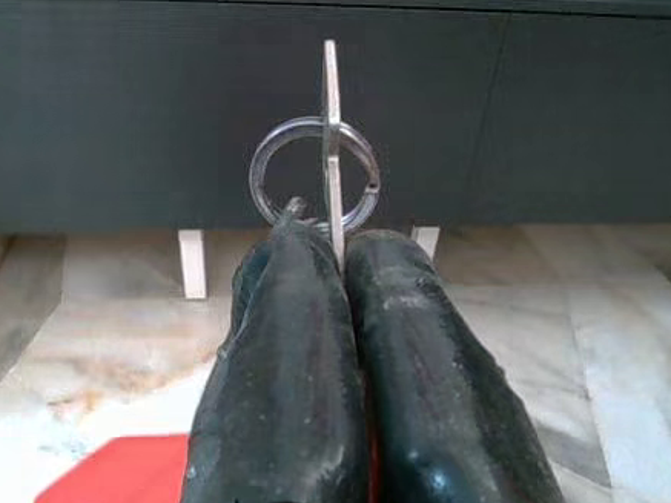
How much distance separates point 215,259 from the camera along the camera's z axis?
120.7 cm

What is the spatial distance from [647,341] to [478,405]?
3.880 feet

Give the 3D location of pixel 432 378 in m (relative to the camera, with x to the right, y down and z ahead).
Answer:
(0.009, 0.012, 0.060)

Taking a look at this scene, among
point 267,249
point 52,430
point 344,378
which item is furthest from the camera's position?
point 52,430

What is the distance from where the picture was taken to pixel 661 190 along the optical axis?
98.7 cm

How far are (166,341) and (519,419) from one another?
102.0 cm

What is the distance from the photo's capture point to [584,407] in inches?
38.36

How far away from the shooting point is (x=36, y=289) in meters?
1.096

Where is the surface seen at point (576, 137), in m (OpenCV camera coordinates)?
(0.347, -0.166, 0.904)

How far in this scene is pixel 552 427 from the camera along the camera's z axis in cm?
93.9

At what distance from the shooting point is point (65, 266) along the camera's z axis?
115.8cm

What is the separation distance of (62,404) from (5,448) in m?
0.097

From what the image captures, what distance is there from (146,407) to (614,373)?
759 millimetres

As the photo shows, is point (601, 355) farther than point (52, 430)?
Yes

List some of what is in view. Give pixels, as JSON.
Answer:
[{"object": "key ring", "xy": [317, 175]}]

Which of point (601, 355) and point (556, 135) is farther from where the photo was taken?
point (601, 355)

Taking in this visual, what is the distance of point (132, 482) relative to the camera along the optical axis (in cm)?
32.6

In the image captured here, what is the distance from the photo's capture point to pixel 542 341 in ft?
3.554
